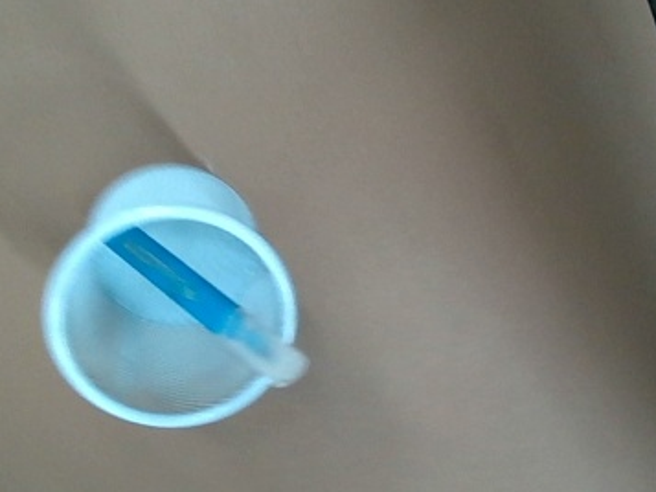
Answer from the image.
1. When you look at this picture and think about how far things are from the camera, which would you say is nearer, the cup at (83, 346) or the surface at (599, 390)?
I'd say the cup at (83, 346).
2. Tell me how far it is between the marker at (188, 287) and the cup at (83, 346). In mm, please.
46 millimeters
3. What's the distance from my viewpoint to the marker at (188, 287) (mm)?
Looks like 289 millimeters.
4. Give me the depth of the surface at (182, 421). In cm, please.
The camera is 27.8 centimeters from the surface at (182, 421).
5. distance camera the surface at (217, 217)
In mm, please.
Roughly 255 millimeters from the viewpoint.
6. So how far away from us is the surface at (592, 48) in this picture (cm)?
About 36.4 centimeters.
